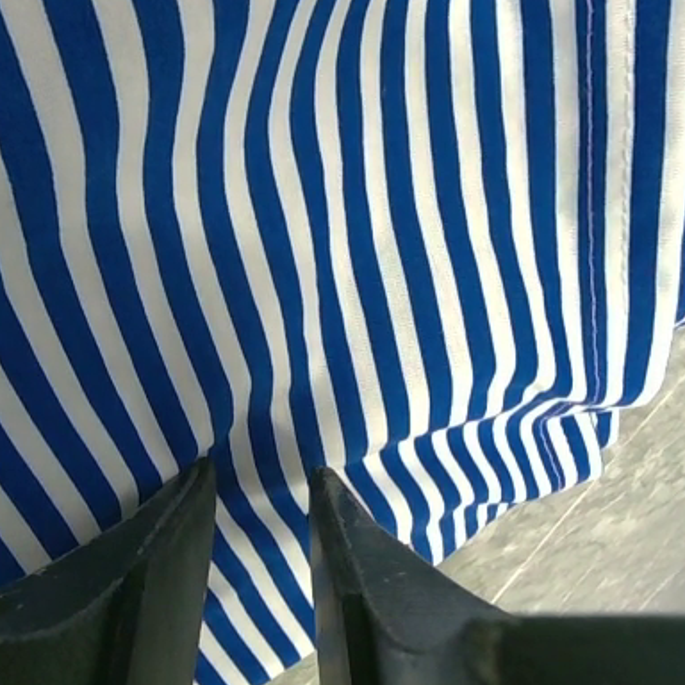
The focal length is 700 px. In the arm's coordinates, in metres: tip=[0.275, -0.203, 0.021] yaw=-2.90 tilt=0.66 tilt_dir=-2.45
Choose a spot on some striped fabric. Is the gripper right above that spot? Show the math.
Striped fabric: pixel (75, 229)
Where the gripper would land: (246, 466)
Error right in the image ≈ -0.027 m
Error up in the image ≈ 0.059 m
Image right, in the arm's axes = (cos(yaw), sin(yaw)) = (cos(-2.90), sin(-2.90)) = (-0.971, -0.239)
Image up, in the arm's axes = (-sin(yaw), cos(yaw)) = (0.239, -0.971)
Move = error right × image right + error up × image up = -0.027 × (-0.971, -0.239) + 0.059 × (0.239, -0.971) = (0.040, -0.051) m
Target = tip + move = (0.275, -0.203) + (0.040, -0.051) = (0.315, -0.254) m
Length of the move = √(0.040² + (-0.051)²) = 0.065 m
Lined up (within 0.02 m)? 0.065 ≥ 0.02, so no
